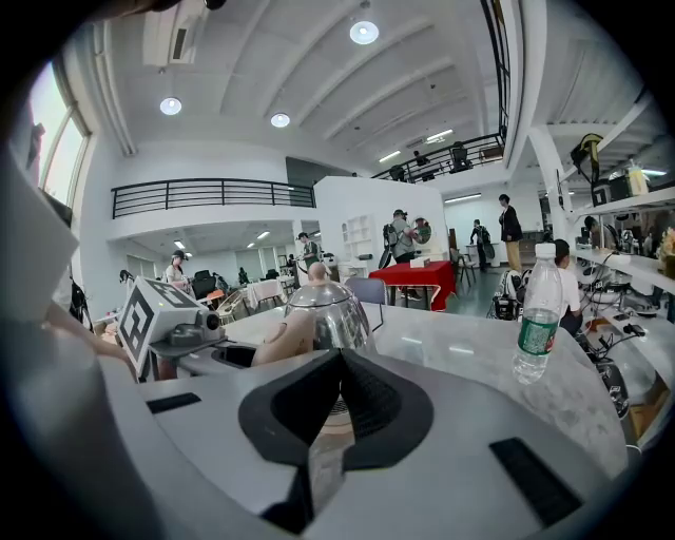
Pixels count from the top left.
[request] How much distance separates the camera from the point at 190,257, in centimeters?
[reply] 505.0 centimeters.
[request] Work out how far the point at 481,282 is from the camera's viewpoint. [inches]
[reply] 115.7 inches.
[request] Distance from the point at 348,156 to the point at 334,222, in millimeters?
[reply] 3858 millimeters.
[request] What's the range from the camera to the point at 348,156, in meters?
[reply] 6.183 meters.
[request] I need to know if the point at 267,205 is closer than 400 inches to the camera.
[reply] Yes.
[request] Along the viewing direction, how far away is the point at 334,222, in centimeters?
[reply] 472.0 centimeters.
